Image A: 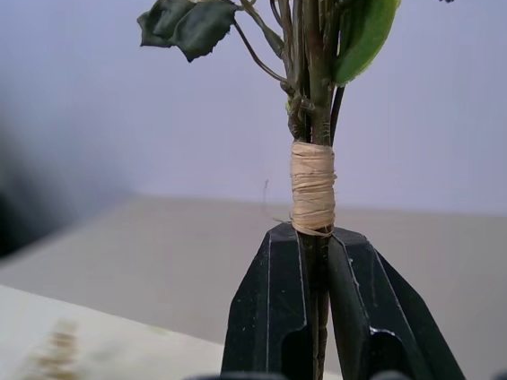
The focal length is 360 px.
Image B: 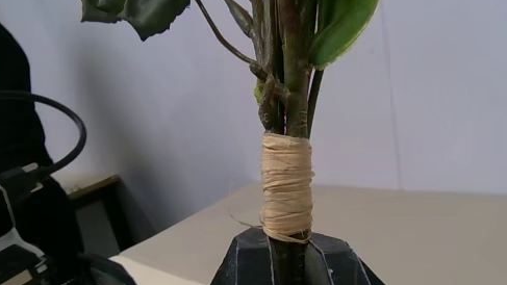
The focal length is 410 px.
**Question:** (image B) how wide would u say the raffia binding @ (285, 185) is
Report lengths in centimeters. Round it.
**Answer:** 1 cm

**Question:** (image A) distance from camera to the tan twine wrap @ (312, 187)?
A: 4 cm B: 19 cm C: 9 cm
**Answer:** C

